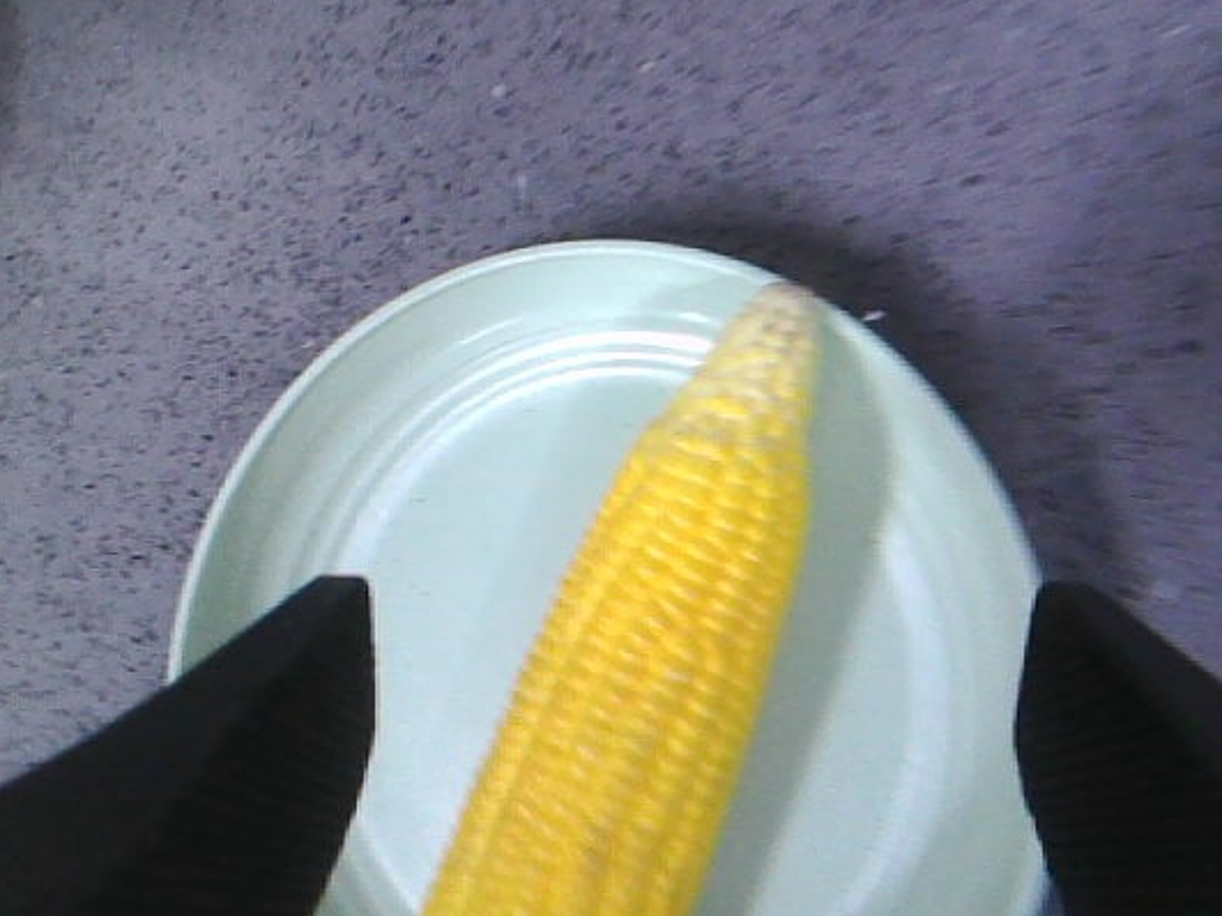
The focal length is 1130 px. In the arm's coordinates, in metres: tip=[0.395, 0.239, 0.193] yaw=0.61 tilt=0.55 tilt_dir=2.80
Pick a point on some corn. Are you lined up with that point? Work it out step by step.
Corn: at (576, 864)
Going straight down, the gripper lands at: (894, 564)
Error right in the picture ≈ -0.050 m
Error up in the picture ≈ -0.053 m
Picture right, in the arm's axes = (cos(yaw), sin(yaw)) = (cos(0.61), sin(0.61)) = (0.820, 0.573)
Picture up, in the arm's axes = (-sin(yaw), cos(yaw)) = (-0.573, 0.820)
Move = error right × picture right + error up × picture up = -0.050 × (0.820, 0.573) + (-0.053) × (-0.573, 0.820) = (-0.011, -0.072) m
New position = tip + move = (0.395, 0.239) + (-0.011, -0.072) = (0.384, 0.167) m
Distance to move = √((-0.011)² + (-0.072)²) = 0.073 m
Lined up (within 0.02 m)? 0.073 ≥ 0.02, so no
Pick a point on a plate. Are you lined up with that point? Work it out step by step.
Plate: at (438, 461)
Going straight down, the gripper lands at: (894, 564)
Error right in the picture ≈ -0.109 m
Error up in the picture ≈ 0.019 m
Picture right, in the arm's axes = (cos(yaw), sin(yaw)) = (cos(0.61), sin(0.61)) = (0.820, 0.573)
Picture up, in the arm's axes = (-sin(yaw), cos(yaw)) = (-0.573, 0.820)
Move = error right × picture right + error up × picture up = -0.109 × (0.820, 0.573) + 0.019 × (-0.573, 0.820) = (-0.100, -0.047) m
New position = tip + move = (0.395, 0.239) + (-0.100, -0.047) = (0.295, 0.192) m
Distance to move = √((-0.100)² + (-0.047)²) = 0.110 m
Lined up (within 0.02 m)? 0.110 ≥ 0.02, so no
